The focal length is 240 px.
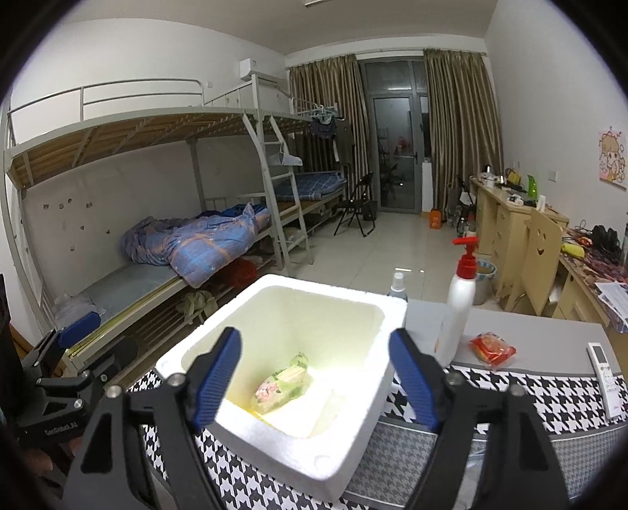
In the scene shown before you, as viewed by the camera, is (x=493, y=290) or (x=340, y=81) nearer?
(x=493, y=290)

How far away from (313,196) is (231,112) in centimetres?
164.6

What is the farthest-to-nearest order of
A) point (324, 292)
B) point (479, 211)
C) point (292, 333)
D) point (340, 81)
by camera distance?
point (340, 81) → point (479, 211) → point (292, 333) → point (324, 292)

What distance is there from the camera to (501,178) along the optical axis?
6.243 feet

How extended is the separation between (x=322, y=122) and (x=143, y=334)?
2770mm

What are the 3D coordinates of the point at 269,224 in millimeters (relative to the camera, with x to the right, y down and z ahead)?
(-384, -377, 2034)

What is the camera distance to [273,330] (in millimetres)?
275

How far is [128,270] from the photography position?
4.829ft

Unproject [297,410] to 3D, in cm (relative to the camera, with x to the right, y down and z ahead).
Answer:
(-2.0, 16.7, 24.7)

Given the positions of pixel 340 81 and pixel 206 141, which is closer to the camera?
pixel 206 141

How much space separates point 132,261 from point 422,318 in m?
2.150

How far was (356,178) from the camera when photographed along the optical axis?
3487 millimetres

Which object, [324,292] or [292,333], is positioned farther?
[292,333]

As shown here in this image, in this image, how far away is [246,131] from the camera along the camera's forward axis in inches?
95.91

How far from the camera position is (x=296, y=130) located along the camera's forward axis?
9.851 feet

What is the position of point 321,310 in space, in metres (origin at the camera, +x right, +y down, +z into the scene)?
(0.008, 0.044, 0.248)

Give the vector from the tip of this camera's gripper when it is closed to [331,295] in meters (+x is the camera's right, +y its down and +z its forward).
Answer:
(0.016, -0.009, 0.108)

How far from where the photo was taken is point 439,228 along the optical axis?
9.362 feet

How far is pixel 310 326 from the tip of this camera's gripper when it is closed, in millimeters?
139

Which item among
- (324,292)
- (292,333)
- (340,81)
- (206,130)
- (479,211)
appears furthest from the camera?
(340,81)

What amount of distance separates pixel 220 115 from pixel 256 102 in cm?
32.8

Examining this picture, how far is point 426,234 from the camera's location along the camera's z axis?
2.715 metres

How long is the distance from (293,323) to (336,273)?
6.035 feet

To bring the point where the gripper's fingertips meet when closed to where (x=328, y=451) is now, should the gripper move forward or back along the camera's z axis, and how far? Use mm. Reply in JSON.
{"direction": "back", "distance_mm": 29}

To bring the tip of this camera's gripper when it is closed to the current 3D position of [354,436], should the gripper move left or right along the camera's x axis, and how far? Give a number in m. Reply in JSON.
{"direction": "right", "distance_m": 0.021}

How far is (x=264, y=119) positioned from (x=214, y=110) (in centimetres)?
66.5

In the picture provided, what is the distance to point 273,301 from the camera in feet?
0.879
